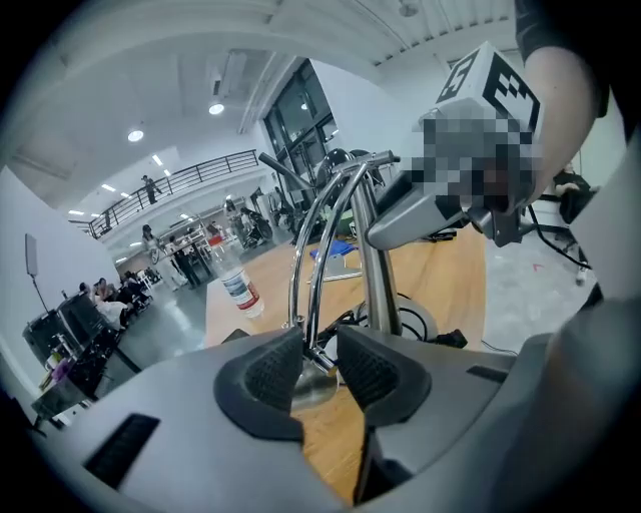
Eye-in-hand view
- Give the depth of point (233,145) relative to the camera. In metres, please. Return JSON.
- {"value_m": 4.05}
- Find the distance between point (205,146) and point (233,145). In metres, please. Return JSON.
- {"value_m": 0.94}
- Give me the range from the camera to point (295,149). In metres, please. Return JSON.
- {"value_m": 4.06}
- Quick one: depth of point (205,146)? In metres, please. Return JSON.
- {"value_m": 3.56}
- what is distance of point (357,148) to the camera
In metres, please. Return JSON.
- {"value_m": 2.65}
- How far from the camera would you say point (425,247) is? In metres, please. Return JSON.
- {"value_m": 0.41}
